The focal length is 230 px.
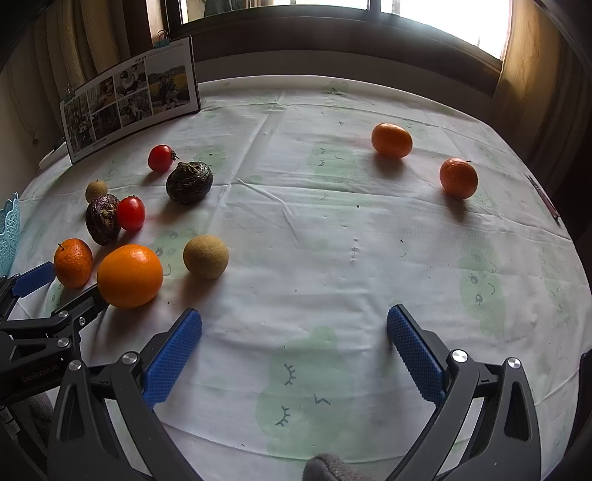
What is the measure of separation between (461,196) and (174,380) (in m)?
0.235

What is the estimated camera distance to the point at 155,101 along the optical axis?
0.870 ft

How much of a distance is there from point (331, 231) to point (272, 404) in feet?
0.352

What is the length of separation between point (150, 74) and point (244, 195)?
1.028ft

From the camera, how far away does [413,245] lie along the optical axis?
137 mm

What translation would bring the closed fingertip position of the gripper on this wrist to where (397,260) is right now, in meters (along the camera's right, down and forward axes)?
(0.063, -0.026, 0.002)

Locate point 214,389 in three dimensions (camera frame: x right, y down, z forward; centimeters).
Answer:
(-3.9, 7.2, 9.0)

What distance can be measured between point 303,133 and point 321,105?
9.7cm

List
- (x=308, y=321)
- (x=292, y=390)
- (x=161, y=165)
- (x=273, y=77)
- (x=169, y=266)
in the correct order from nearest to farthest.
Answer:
(x=292, y=390) → (x=308, y=321) → (x=169, y=266) → (x=161, y=165) → (x=273, y=77)

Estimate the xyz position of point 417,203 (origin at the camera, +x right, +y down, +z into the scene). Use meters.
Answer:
(0.098, -0.032, 0.160)

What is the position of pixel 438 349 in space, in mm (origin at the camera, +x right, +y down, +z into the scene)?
(56, 41, 68)

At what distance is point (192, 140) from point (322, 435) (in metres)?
0.297

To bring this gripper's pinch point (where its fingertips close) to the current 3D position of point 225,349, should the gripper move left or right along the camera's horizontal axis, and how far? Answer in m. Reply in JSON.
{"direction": "left", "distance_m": 0.036}

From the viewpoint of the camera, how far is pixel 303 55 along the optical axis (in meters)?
0.483

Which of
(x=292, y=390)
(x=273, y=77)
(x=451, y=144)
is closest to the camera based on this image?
(x=292, y=390)

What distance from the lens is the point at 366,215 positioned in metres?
0.153

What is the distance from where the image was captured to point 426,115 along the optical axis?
0.941 ft

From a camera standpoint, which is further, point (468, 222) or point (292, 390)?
point (468, 222)

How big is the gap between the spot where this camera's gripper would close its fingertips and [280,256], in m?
0.031

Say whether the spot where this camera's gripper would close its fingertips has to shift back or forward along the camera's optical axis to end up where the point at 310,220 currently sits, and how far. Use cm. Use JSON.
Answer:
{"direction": "forward", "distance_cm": 2.2}

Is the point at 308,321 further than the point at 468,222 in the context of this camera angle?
No

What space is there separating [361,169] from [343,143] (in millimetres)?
47

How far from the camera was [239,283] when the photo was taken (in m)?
0.125

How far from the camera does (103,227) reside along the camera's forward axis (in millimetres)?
128

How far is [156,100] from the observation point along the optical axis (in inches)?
10.42

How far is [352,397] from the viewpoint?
0.087 m

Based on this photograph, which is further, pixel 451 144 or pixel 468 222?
pixel 451 144
